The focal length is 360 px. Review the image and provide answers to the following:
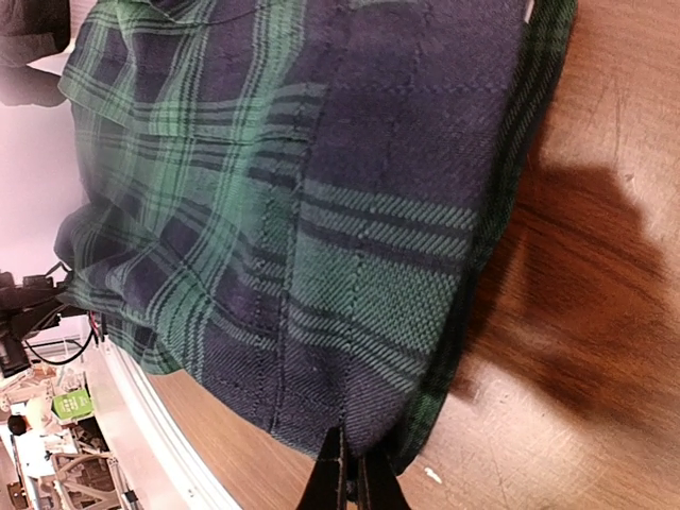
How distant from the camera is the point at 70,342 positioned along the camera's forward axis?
70.2 cm

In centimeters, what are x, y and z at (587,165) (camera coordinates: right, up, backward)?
(7.2, 2.6, -8.8)

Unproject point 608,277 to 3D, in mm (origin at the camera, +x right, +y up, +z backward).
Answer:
(78, -7, -87)

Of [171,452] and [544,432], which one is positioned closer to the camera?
[544,432]

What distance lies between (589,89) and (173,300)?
7.89 inches

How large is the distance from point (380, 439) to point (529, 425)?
5.4cm

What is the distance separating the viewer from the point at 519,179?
0.102m

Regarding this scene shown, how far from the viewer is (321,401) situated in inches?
4.61

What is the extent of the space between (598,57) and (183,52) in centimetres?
20.3

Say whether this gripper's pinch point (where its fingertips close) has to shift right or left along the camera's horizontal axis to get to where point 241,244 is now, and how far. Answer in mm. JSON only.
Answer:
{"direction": "left", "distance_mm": 45}

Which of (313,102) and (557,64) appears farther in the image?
(313,102)

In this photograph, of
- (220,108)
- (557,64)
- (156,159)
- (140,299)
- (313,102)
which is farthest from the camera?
(156,159)

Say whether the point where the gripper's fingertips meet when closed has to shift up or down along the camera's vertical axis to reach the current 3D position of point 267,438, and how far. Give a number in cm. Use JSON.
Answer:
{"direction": "down", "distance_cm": 6.2}

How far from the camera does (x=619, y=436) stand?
0.270 ft

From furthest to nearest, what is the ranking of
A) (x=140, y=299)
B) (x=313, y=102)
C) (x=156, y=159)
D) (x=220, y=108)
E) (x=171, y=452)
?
(x=171, y=452) > (x=156, y=159) > (x=140, y=299) > (x=220, y=108) > (x=313, y=102)

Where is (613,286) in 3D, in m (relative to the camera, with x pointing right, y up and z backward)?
(0.079, -0.010, -0.086)

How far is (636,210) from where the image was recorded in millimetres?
80

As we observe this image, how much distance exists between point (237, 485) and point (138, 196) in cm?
23.8

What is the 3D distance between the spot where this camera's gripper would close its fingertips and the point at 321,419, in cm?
2.7

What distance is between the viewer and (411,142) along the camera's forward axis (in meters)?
0.097

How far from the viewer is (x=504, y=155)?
3.97 inches

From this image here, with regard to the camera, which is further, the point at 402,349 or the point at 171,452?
the point at 171,452

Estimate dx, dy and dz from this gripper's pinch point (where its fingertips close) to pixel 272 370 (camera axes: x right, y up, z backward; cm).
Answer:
(-2.9, 1.0, -3.8)

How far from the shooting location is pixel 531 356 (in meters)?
0.103

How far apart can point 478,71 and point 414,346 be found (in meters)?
0.080

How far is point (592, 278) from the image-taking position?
9.0 cm

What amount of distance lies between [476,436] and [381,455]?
0.061m
